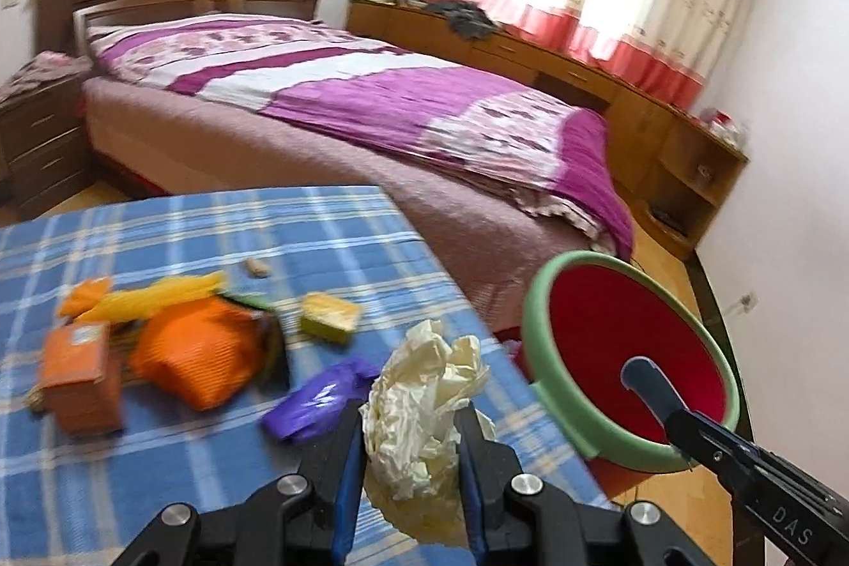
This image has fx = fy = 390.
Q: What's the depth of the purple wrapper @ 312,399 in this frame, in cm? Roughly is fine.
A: 21 cm.
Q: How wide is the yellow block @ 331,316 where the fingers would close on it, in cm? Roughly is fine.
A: 4 cm.
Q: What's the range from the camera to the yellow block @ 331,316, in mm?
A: 268 mm.
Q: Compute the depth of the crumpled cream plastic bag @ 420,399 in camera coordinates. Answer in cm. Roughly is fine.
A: 11 cm.
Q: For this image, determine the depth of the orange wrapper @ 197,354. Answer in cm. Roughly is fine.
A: 19 cm.
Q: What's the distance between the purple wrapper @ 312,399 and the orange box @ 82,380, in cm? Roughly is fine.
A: 13 cm.
